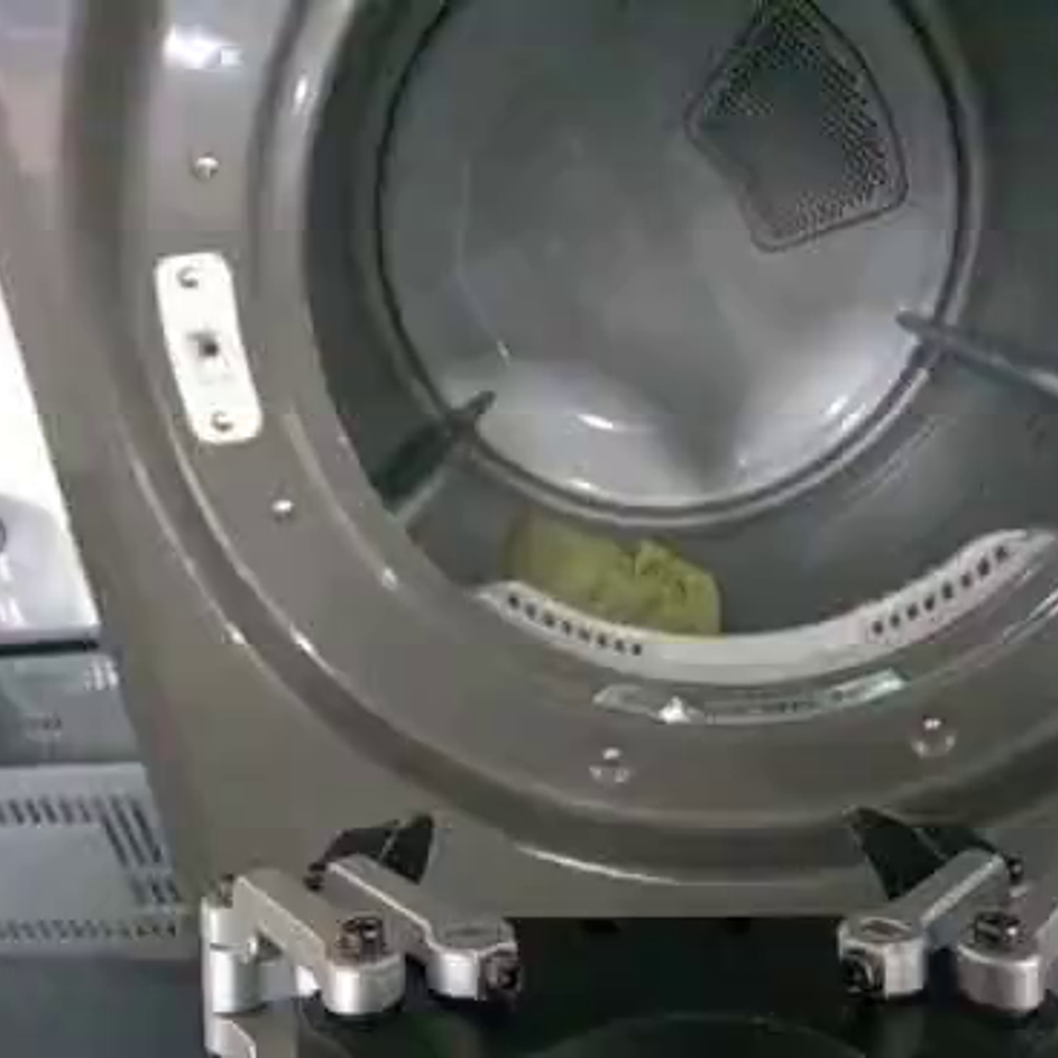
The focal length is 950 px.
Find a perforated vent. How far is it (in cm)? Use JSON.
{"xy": [792, 127], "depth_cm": 11.5}
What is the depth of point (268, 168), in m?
0.048
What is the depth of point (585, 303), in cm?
12.2
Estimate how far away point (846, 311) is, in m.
0.120
